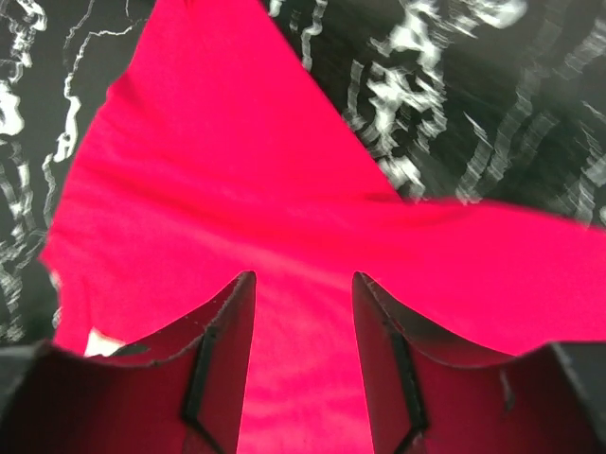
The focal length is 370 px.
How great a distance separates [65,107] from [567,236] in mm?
367

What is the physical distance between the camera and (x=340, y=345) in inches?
11.29

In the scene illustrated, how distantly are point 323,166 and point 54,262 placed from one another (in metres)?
0.241

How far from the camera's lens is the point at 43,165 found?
0.949 feet

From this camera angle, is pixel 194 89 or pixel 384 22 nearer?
pixel 384 22

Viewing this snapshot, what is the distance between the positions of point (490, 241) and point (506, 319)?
0.060 meters

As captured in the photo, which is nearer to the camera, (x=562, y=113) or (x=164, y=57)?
(x=562, y=113)

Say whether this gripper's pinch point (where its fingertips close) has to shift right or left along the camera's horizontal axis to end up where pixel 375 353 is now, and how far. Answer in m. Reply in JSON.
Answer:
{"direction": "right", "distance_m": 0.020}

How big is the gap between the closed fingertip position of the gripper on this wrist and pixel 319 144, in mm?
127

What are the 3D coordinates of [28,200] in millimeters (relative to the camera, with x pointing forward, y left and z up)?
(299, 227, 25)

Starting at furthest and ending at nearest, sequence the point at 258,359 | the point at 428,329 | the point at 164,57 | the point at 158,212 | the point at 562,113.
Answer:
the point at 258,359 → the point at 158,212 → the point at 164,57 → the point at 562,113 → the point at 428,329

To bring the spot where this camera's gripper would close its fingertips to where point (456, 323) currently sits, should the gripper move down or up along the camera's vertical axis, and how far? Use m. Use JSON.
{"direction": "down", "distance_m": 0.047}

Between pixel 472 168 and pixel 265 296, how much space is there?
173mm

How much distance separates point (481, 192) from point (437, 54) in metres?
0.093

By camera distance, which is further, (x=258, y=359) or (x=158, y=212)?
(x=258, y=359)

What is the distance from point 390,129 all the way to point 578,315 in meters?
0.183

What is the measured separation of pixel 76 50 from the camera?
0.861ft

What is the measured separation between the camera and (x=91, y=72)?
26.5cm

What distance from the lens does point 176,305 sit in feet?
0.985

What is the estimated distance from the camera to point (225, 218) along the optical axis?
0.900 feet

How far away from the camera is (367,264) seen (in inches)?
10.49

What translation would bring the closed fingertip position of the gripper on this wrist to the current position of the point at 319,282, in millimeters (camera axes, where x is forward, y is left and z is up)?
(127, -11, -19)

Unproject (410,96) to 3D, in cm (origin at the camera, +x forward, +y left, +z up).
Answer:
(23.7, -6.7, 8.6)

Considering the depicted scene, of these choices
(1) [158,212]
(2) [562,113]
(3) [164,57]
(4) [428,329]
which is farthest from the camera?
(1) [158,212]

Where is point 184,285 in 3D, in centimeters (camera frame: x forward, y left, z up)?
(29.4, 9.7, -4.3)

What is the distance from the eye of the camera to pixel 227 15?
9.38 inches

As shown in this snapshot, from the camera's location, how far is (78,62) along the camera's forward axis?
0.868ft
